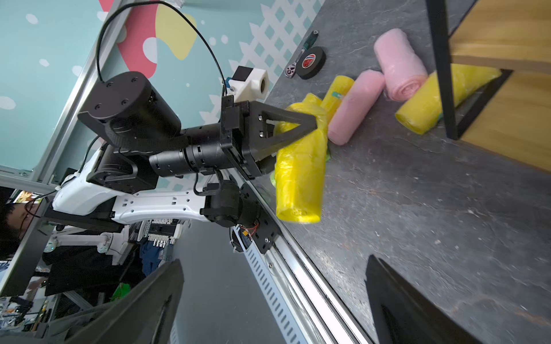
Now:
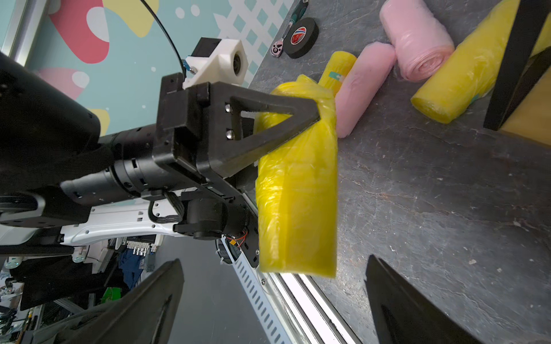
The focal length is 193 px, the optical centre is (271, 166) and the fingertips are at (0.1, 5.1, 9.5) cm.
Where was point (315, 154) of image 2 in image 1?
[312, 148]
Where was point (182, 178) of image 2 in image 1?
[230, 159]
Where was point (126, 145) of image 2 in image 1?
[193, 137]
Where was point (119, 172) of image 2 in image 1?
[188, 153]
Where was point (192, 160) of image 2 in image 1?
[238, 149]
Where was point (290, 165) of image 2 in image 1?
[297, 154]
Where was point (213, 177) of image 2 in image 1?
[249, 160]
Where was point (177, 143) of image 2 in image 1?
[233, 137]
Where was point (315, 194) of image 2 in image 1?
[311, 172]
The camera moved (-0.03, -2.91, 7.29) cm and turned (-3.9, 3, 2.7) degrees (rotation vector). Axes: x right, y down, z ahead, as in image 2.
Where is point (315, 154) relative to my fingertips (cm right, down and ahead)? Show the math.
Match in image 1: (312, 148)
Lens distortion: small, but non-square pixels can throw off triangulation
Depth by eye ≈ 12.4 cm
Right of the camera = (x - centre x) * depth / focal length = (315 - 271) * 12.4 / 193 = 2.8 cm
Down from the camera = (y - centre y) * depth / focal length = (154 - 166) * 12.4 / 193 = -0.8 cm
From the fingertips = (right, down, depth) - fingertips = (2.8, -0.8, 12.4) - (0.1, 5.1, 9.5) = (2.7, -5.9, 2.9) cm
Between the fingers? no
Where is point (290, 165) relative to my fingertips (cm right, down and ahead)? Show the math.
Match in image 1: (297, 154)
Lens distortion: small, but non-square pixels can throw off triangulation
Depth by eye ≈ 12.2 cm
Right of the camera = (x - centre x) * depth / focal length = (290 - 271) * 12.2 / 193 = 1.2 cm
Down from the camera = (y - centre y) * depth / focal length = (165 - 166) * 12.2 / 193 = -0.1 cm
From the fingertips = (right, down, depth) - fingertips = (1.2, -0.1, 12.2) - (0.1, 5.1, 9.5) = (1.1, -5.2, 2.7) cm
Between the fingers? no
